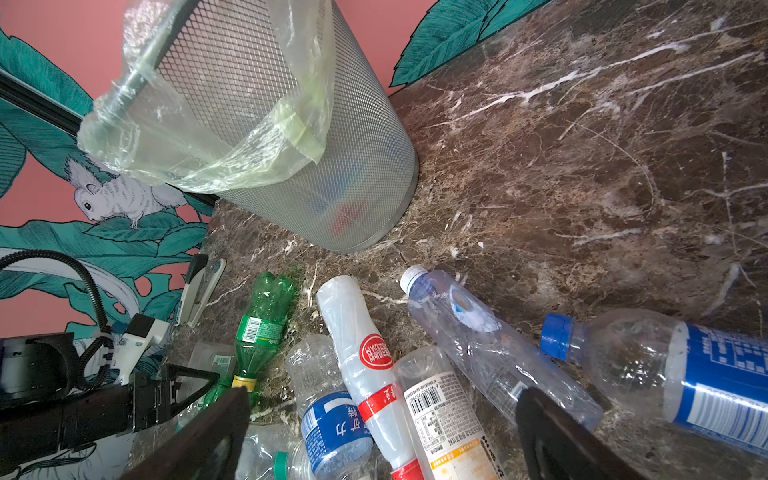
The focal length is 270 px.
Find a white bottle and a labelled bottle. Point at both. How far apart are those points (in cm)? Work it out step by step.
White bottle: at (364, 355), depth ≈ 27.1 cm
Labelled bottle: at (684, 374), depth ≈ 14.6 cm
Offset across the image ≈ 18.6 cm
Depth offset = 27.1 - 14.6 = 12.5 cm
Total distance = sqrt(offset across the image^2 + depth offset^2) = sqrt(18.6^2 + 12.5^2) = 22.4 cm
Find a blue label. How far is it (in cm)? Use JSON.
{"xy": [332, 424], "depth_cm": 25.6}
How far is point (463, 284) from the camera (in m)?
0.294
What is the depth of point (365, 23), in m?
0.448
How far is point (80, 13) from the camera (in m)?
0.457
